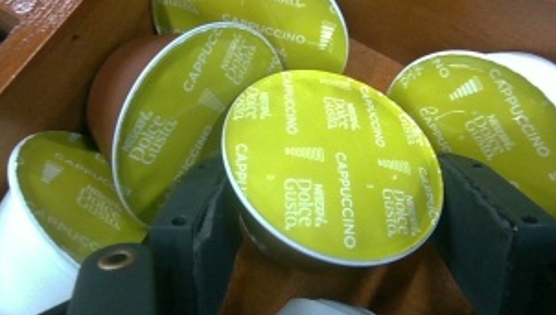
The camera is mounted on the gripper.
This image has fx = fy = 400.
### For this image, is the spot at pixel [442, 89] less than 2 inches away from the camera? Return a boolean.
False

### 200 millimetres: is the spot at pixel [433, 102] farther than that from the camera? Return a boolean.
False

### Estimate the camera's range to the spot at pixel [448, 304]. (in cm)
11.5 centimetres from the camera.

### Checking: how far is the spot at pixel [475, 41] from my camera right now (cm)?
I'd say 10.9 centimetres.

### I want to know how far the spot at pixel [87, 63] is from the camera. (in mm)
About 96 millimetres from the camera.

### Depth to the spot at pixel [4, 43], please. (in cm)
Its depth is about 8.4 centimetres.

